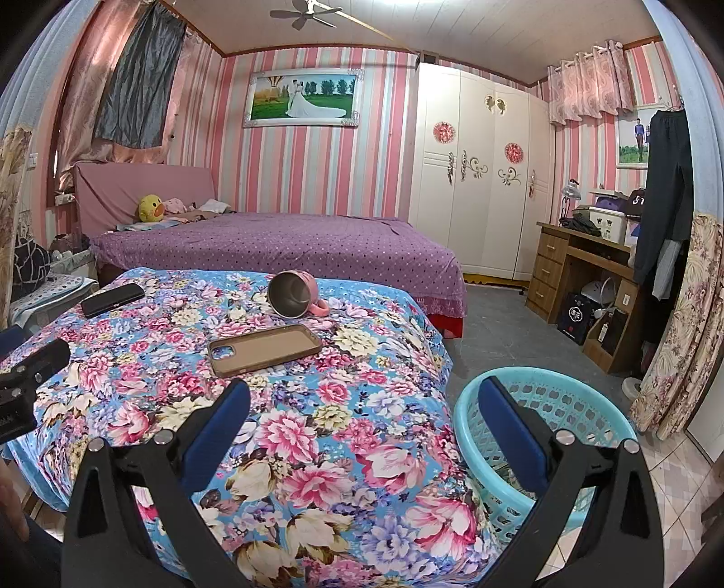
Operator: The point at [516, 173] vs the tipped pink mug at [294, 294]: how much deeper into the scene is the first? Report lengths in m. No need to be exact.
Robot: Approx. 1.8 m
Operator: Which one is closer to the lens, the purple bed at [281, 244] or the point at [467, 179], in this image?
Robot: The purple bed at [281, 244]
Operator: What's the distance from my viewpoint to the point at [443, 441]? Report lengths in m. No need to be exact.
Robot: Approx. 0.2 m
